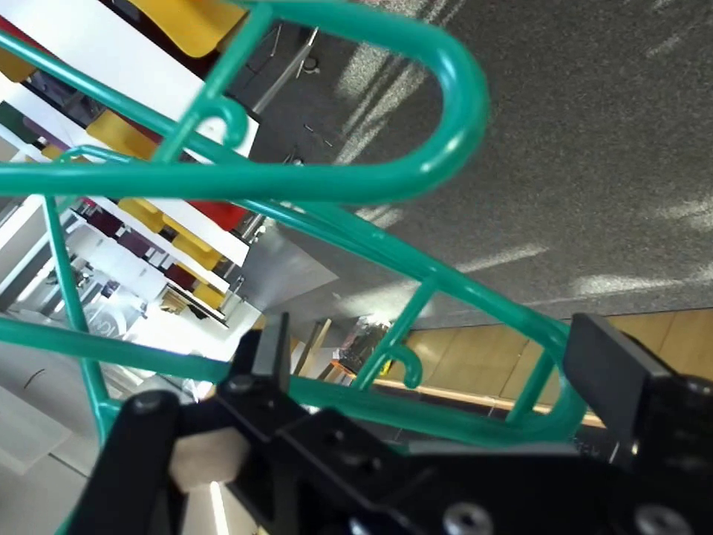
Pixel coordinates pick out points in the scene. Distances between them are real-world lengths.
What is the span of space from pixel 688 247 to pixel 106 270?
8.75m

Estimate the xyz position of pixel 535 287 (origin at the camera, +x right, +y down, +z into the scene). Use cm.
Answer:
(110.1, 12.2, 321.7)

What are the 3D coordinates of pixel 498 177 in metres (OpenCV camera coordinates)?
(0.679, -0.434, 2.492)

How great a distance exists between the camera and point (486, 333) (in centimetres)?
416.9

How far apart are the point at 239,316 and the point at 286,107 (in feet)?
21.99

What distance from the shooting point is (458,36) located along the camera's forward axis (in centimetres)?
191.3

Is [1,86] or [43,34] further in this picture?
[1,86]

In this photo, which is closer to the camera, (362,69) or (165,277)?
(362,69)

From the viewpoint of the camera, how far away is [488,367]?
3.91 metres

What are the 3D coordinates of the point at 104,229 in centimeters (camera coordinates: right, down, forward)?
(-433.8, -64.6, 849.0)

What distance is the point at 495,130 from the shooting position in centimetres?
222.9

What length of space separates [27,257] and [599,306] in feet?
27.26

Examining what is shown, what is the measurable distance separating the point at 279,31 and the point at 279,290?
222.30 inches

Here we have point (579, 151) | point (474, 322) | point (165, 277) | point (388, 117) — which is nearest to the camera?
point (579, 151)

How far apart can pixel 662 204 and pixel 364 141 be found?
4.848 ft

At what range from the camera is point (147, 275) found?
8858 millimetres

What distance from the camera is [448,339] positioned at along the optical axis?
459.4 centimetres

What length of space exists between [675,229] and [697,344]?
0.63m

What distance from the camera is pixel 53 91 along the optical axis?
3.25m

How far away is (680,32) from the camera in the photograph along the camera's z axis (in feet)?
4.92

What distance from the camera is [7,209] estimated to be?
7357 mm

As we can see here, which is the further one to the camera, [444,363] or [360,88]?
[444,363]

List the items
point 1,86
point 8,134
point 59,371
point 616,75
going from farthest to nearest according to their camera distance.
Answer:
point 59,371 → point 8,134 → point 1,86 → point 616,75
